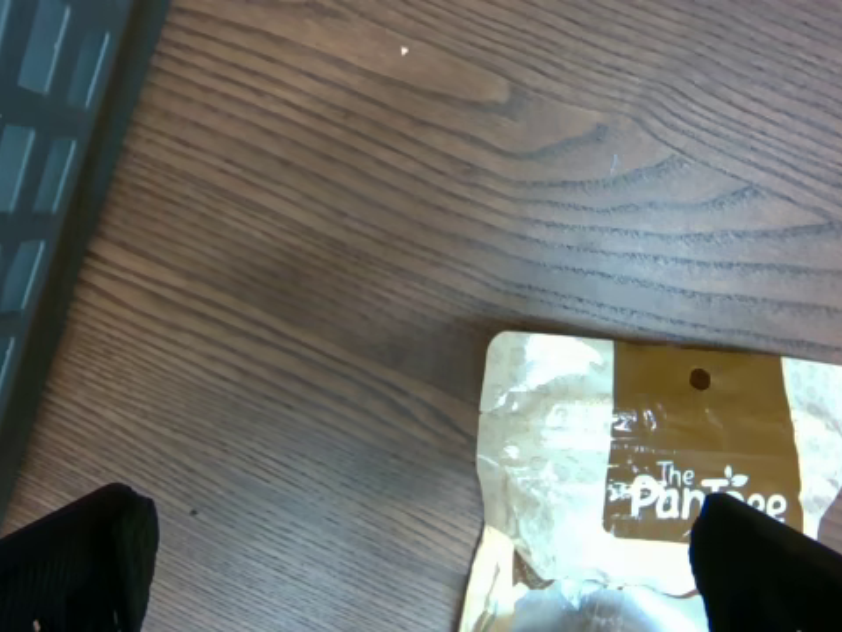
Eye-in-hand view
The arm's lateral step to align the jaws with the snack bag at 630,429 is 7.2 cm to the right.
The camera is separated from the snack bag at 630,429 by 19.1 cm.
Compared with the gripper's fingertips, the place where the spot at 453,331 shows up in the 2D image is higher.
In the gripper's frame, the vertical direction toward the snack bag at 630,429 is down.
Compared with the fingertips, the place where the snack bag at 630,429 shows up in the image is higher.
